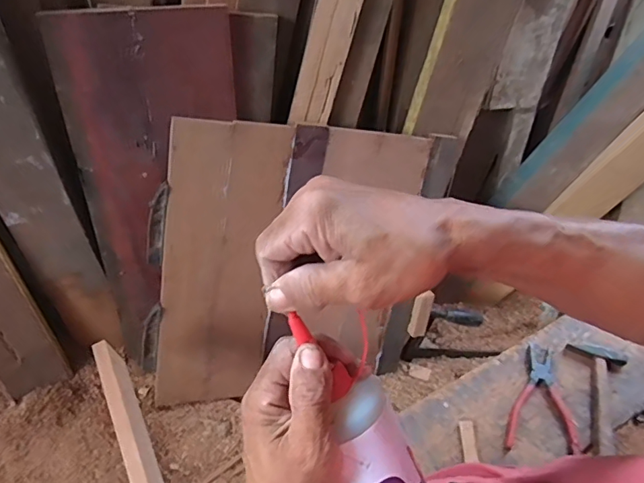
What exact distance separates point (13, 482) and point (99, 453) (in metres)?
0.163

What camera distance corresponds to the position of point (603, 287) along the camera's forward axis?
0.324 meters

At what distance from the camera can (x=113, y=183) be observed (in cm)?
84.8

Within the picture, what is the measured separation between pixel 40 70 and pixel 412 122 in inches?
27.08

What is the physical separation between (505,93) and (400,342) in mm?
618

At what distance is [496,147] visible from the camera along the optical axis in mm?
1233

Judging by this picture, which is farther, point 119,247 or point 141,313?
point 141,313

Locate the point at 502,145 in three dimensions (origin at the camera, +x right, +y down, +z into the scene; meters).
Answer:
(0.440, -0.235, 1.226)

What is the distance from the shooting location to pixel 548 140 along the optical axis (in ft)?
3.943

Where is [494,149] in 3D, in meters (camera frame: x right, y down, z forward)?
(0.425, -0.229, 1.238)

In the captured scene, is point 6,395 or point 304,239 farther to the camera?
point 6,395

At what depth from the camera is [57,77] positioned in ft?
2.449

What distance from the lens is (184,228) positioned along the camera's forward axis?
89.0 cm

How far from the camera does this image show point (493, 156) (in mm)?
1253

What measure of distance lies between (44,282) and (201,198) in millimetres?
389

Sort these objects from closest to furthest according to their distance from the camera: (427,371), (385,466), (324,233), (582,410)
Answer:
(324,233) < (385,466) < (582,410) < (427,371)

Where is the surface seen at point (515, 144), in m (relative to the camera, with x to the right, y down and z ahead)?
(0.467, -0.233, 1.211)

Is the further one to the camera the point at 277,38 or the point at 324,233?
the point at 277,38

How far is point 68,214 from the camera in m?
0.880

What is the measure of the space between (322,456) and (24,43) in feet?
2.514

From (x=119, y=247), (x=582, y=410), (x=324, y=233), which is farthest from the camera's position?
(x=119, y=247)

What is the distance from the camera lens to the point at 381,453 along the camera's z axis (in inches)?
12.54

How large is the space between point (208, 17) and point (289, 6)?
0.467 ft
